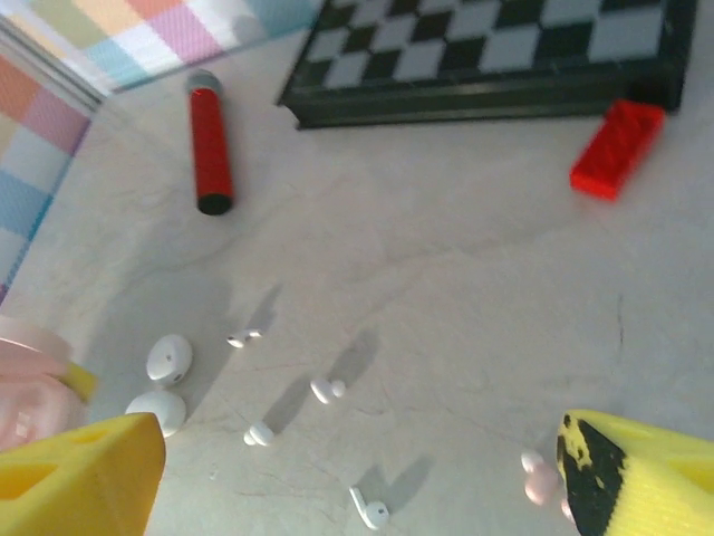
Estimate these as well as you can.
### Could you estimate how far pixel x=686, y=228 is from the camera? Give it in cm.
Estimated at 27.6 centimeters.

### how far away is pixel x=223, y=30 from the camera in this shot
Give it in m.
The camera is 0.640 meters from pixel x=223, y=30.

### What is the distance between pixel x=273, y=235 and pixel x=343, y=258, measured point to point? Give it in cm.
Just about 9.3 centimeters.

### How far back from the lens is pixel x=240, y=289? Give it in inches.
Approximately 17.3 inches.

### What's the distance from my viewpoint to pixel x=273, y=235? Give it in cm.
It's 44.7 centimeters away.

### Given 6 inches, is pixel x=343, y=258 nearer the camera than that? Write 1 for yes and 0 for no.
0

